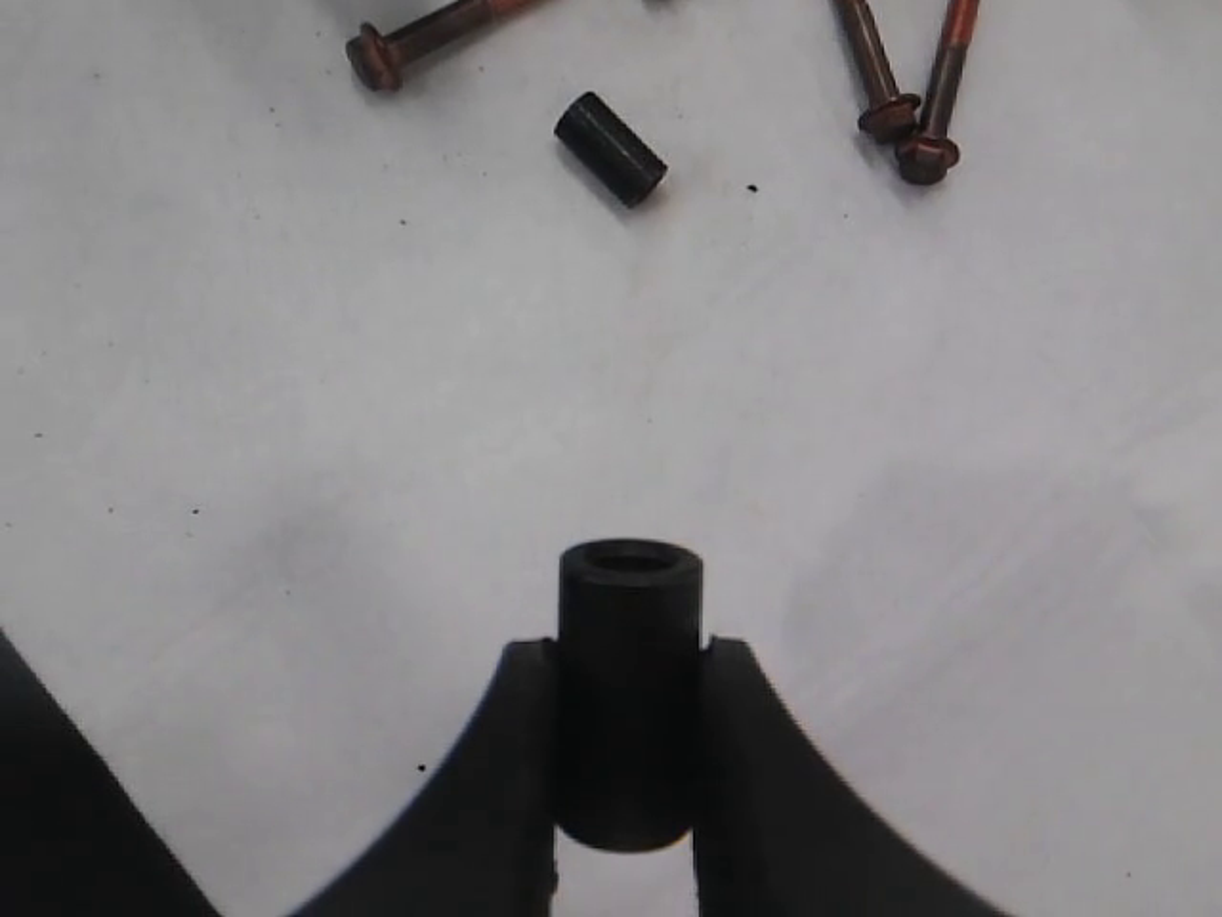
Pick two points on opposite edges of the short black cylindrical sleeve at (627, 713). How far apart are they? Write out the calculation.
Real span ≈ 3.7 cm
Endpoints: (624, 851), (632, 540)
Span in the image = sqrt((632 - 624)^2 + (851 - 540)^2) = 311 px
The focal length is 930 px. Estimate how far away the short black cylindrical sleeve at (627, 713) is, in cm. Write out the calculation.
Distance = focal length * real span / span in the image = 930 * 3.7 / 311 = 11.1 cm
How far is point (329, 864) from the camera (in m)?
0.286
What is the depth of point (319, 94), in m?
0.301
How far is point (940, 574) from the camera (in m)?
0.316
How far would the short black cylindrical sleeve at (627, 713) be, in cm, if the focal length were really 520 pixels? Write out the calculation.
Distance = focal length * real span / span in the image = 520 * 3.7 / 311 = 6.2 cm
